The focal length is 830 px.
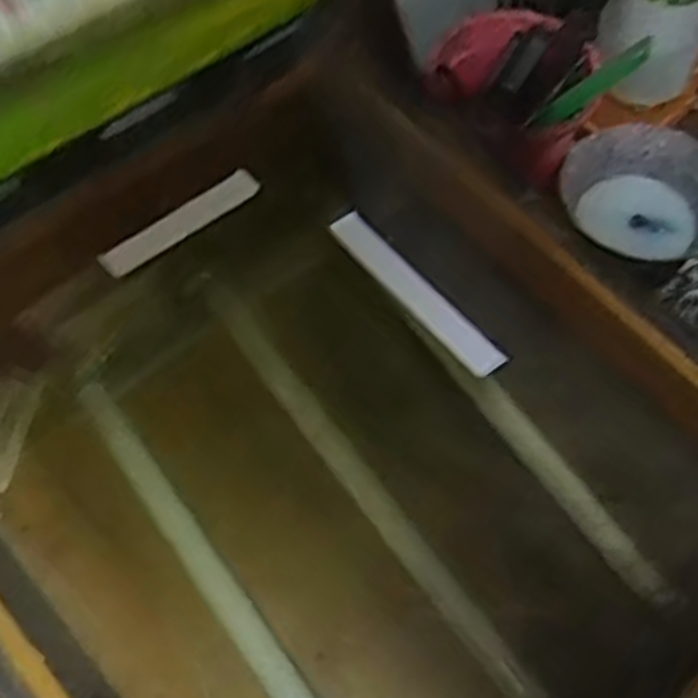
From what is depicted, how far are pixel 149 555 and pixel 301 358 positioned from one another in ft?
0.65

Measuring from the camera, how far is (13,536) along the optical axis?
2.144ft

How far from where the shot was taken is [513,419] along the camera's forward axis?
0.62 meters

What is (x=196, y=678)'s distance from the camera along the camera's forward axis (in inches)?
22.83

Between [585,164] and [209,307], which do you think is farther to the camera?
[585,164]

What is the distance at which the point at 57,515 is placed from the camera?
66.2cm

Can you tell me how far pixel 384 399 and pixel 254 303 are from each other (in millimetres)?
131

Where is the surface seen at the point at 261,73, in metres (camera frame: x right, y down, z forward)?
(-0.064, -0.204, 0.693)

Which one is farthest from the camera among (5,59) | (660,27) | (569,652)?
(660,27)

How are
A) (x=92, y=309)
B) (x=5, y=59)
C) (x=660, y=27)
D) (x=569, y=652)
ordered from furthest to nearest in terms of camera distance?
1. (x=660, y=27)
2. (x=92, y=309)
3. (x=569, y=652)
4. (x=5, y=59)

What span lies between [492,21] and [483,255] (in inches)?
8.65

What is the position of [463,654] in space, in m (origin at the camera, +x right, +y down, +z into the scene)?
(0.080, 0.216, 0.555)

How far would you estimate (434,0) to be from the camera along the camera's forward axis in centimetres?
109.3

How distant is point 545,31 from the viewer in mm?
771

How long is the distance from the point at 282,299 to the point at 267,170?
0.10m

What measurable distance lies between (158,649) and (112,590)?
61 mm

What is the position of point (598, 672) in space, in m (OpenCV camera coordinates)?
(0.191, 0.246, 0.591)

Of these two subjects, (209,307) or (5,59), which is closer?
(5,59)

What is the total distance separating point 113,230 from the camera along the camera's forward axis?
693mm

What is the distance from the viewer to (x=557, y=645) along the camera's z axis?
60.7 centimetres

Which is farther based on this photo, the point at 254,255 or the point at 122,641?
the point at 254,255

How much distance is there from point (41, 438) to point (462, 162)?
1.285 ft

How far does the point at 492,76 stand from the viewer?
0.78m
